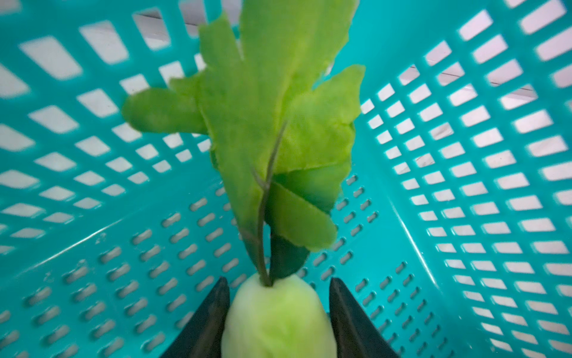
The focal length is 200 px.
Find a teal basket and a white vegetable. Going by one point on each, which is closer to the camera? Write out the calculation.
Teal basket: at (450, 252), depth ≈ 12.0 cm
White vegetable: at (277, 325), depth ≈ 6.4 cm
Comparison: 6.4 < 12.0
Closer to the camera: white vegetable
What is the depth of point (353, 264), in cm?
12.5
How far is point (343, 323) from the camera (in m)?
0.072
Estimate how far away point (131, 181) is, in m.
0.091
